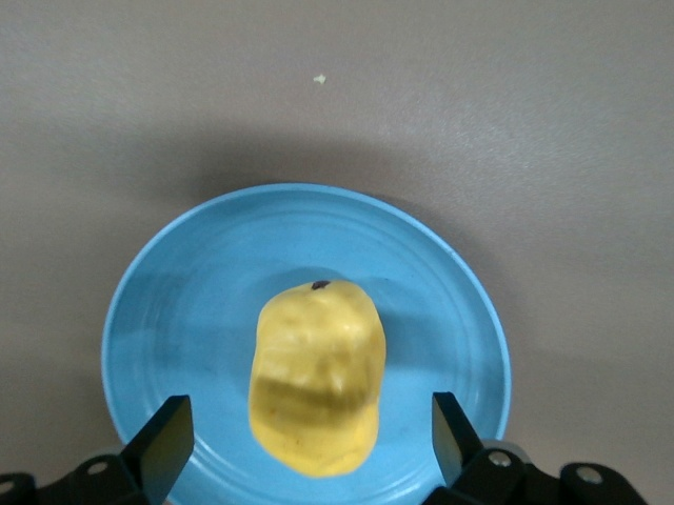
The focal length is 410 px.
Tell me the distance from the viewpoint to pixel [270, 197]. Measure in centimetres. 17.8 centimetres.
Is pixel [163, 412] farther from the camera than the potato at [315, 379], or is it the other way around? The potato at [315, 379].
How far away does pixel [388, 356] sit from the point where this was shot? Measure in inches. 8.1 inches.
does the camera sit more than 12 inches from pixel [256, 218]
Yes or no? No.
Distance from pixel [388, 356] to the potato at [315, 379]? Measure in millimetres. 58 millimetres.
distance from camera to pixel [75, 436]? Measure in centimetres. 23.7 centimetres.
